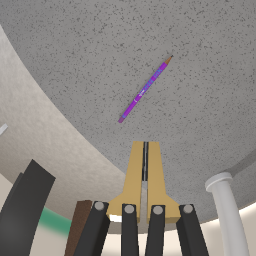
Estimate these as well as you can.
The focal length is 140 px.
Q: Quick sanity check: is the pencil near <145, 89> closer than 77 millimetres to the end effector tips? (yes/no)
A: no
